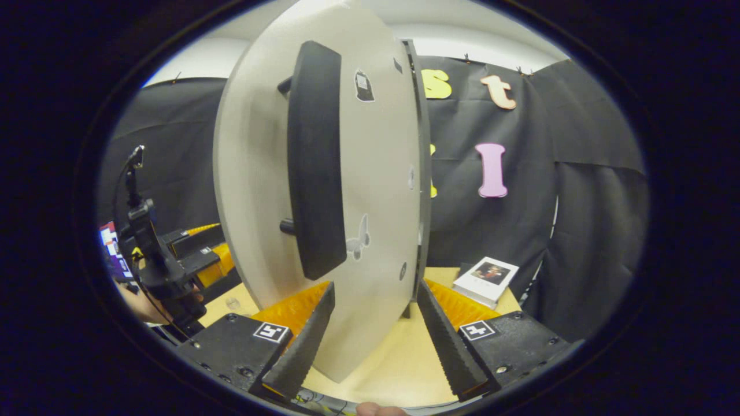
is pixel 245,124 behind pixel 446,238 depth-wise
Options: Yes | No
No
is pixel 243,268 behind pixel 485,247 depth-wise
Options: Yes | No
No
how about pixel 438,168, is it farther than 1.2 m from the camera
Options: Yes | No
No
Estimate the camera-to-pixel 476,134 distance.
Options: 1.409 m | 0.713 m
0.713 m
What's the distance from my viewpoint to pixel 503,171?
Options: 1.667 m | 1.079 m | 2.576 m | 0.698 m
0.698 m
